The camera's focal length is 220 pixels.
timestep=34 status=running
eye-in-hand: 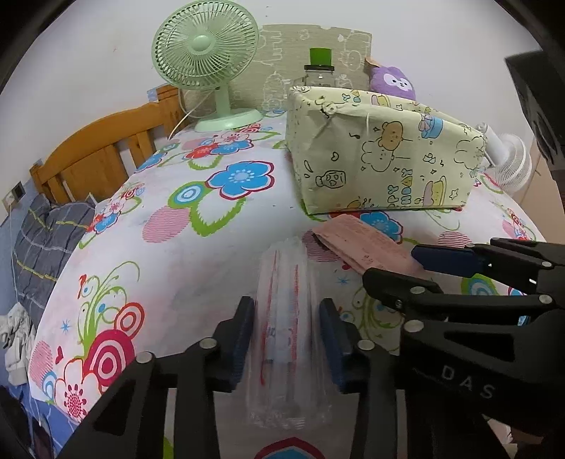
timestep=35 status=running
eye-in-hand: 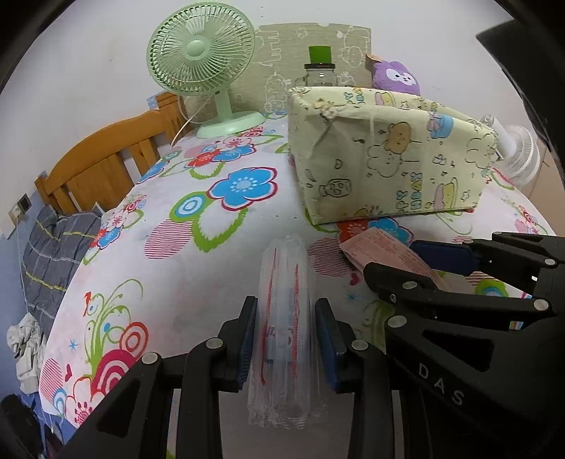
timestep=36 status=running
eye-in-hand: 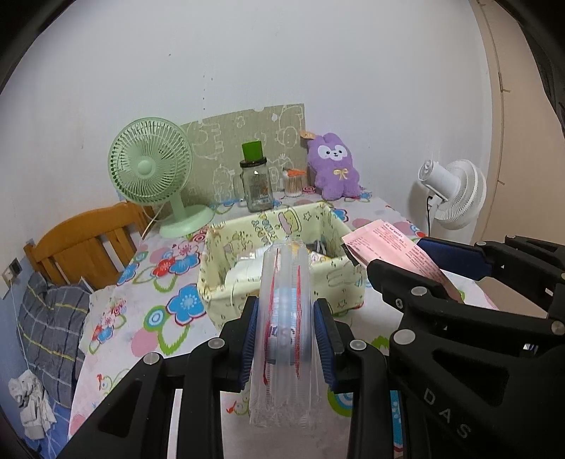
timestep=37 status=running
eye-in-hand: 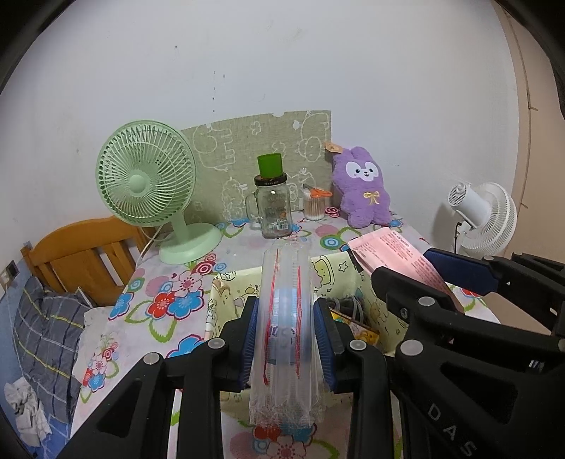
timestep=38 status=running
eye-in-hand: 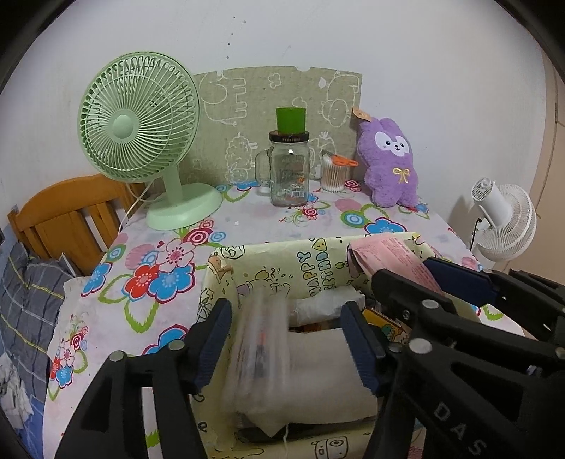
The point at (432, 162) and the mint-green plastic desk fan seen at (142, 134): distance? It comes to 0.706 m.
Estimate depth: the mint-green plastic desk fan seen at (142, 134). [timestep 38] Around 0.221 m.
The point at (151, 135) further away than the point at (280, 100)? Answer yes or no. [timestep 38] no
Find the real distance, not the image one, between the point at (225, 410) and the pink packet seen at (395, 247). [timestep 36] Around 0.235 m.
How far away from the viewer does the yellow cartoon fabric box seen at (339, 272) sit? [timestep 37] Roughly 0.271 m from the viewpoint.
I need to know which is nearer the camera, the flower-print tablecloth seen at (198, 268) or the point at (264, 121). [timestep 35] Looks like the flower-print tablecloth seen at (198, 268).
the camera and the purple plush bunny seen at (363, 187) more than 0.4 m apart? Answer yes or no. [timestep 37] yes
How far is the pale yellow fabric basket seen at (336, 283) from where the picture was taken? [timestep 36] Maybe 0.243 m.
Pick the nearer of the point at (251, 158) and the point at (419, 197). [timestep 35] It's the point at (419, 197).
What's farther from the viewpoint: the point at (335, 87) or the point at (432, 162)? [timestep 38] That would be the point at (432, 162).
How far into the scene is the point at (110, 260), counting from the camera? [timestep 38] Around 0.301 m.
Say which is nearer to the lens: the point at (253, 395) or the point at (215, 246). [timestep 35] Going with the point at (253, 395).
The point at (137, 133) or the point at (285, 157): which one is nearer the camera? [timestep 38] The point at (137, 133) is the nearer one.
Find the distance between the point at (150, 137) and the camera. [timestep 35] Around 0.529 m.
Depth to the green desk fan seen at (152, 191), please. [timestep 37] Depth: 0.324 m.
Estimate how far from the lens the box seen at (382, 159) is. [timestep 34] The box seen at (382, 159) sits about 0.142 m away.
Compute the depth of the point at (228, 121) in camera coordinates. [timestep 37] Approximately 0.472 m.
